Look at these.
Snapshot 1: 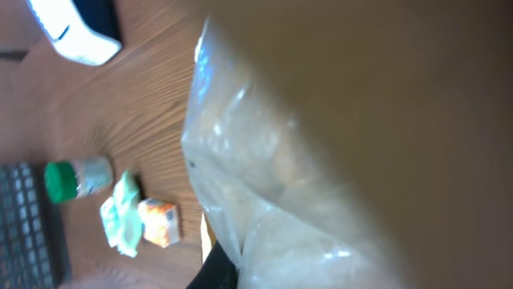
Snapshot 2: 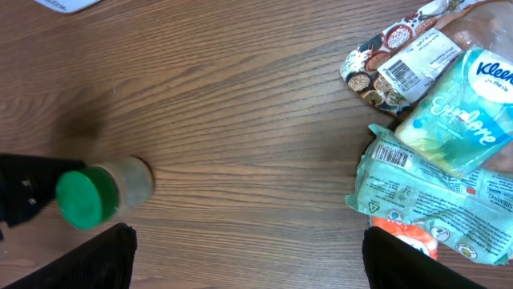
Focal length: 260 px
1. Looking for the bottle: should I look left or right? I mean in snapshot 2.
left
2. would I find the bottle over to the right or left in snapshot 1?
left
